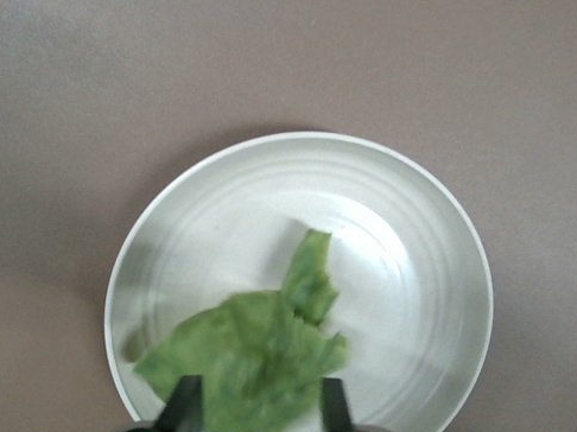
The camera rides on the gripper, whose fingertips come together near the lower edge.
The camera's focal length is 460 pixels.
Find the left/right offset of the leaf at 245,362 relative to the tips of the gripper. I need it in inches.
The side offset from the fingertips to the leaf at 245,362 works out to 0.5 inches to the left.
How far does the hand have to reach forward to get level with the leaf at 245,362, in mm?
The approach depth from the fingertips to the leaf at 245,362 is about 60 millimeters.
